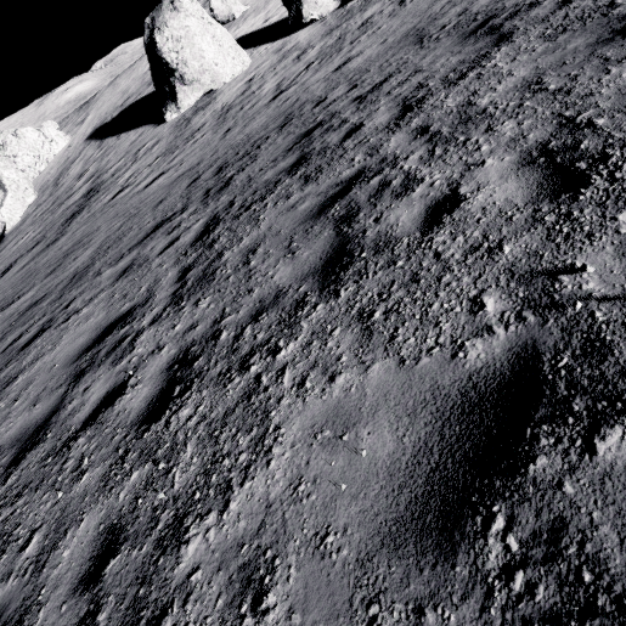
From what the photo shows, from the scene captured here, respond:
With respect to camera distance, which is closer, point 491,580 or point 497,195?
point 491,580

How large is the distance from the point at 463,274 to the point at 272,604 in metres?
2.41

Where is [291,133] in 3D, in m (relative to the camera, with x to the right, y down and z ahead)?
(-0.50, -4.40, 9.64)

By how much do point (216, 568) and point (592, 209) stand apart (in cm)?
339

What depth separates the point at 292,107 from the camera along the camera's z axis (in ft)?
38.7

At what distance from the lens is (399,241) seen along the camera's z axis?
3.68 meters

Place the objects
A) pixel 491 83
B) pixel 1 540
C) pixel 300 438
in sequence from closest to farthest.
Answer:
1. pixel 300 438
2. pixel 1 540
3. pixel 491 83

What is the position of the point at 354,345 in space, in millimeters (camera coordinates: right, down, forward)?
(326, 254, 2963)

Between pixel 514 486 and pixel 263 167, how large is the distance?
26.8 ft

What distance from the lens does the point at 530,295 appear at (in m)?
2.42

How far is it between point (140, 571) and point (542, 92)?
5915 millimetres

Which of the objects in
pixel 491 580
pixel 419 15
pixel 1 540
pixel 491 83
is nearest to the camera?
pixel 491 580

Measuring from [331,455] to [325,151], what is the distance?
6046mm

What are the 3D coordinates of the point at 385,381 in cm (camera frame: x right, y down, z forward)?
(49, 45, 255)

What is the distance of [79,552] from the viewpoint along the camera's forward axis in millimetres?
2976

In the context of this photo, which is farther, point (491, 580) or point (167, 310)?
point (167, 310)

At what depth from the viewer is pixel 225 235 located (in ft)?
21.5

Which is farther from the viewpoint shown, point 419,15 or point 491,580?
point 419,15

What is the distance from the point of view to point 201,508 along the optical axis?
2637mm

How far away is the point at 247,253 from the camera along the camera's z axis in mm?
5485

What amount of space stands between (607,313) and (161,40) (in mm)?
25158

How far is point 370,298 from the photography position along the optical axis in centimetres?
328

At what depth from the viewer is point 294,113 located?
11050mm
